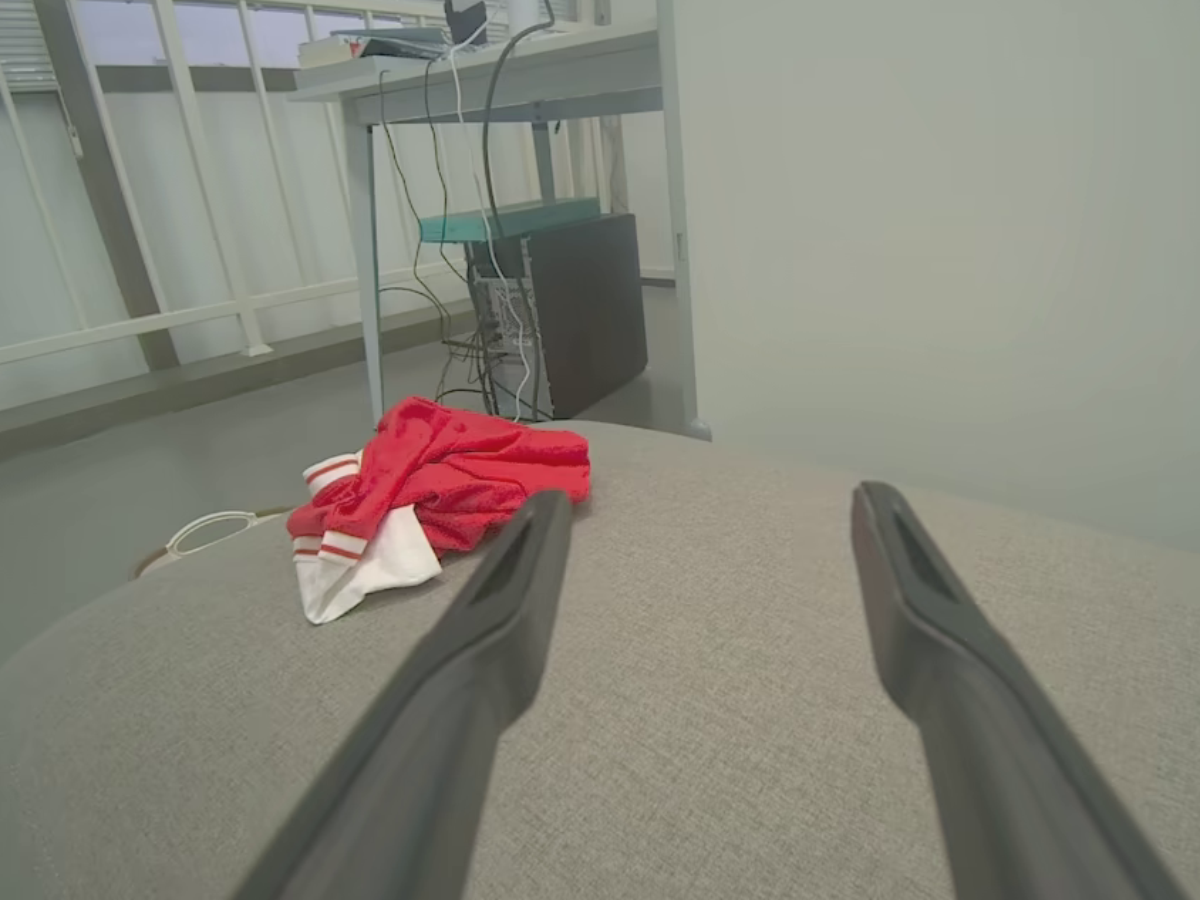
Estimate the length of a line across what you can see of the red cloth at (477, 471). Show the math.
Physical size ≈ 15.2 cm
Opposite edges: (339, 479), (589, 466)
Size in the image = √((589 - 339)² + (479 - 466)²) = 250 px
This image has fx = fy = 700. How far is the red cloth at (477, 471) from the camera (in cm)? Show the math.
Depth = focal length × physical size / size in the image = 700 × 15.2 / 250 = 42.6 cm
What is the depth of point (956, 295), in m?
0.727
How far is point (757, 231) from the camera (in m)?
0.846
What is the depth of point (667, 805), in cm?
26.0
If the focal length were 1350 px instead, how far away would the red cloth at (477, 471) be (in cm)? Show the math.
Depth = focal length × physical size / size in the image = 1350 × 15.2 / 250 = 82.1 cm
